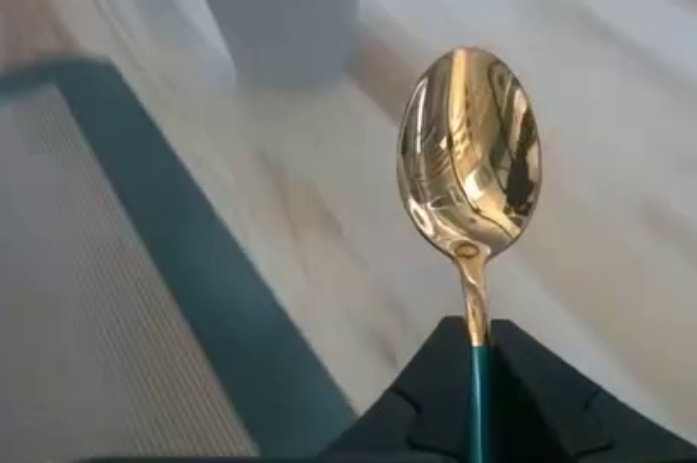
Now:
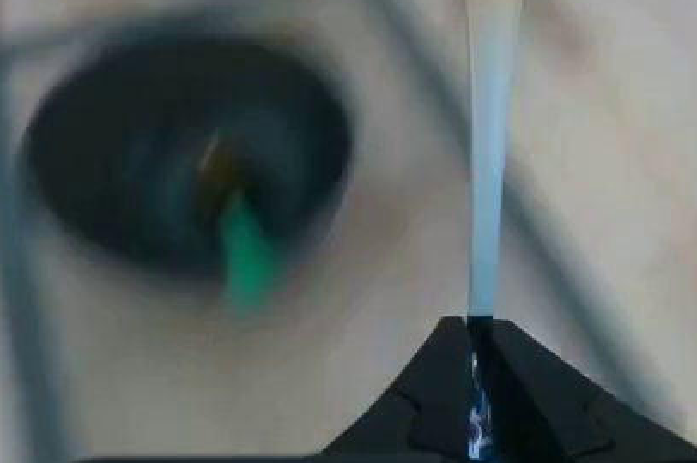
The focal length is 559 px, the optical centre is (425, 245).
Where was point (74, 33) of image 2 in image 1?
out of view
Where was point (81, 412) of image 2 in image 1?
out of view
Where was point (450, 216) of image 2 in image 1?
out of view
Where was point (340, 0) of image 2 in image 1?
[64, 88]
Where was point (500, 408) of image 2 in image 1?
on the gripper
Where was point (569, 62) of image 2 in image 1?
hidden
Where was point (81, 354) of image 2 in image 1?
out of view
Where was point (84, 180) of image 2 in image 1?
out of view
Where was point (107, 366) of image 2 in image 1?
out of view
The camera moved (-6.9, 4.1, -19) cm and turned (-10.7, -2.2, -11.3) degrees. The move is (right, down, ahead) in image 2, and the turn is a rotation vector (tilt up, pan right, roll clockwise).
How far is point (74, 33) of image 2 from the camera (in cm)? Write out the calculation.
Same point in image 1: out of view, so can't triangulate
Depth by eye ≈ 39.1 cm
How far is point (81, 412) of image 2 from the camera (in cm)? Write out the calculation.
Same point in image 1: out of view, so can't triangulate
Depth by eye ≈ 26.9 cm
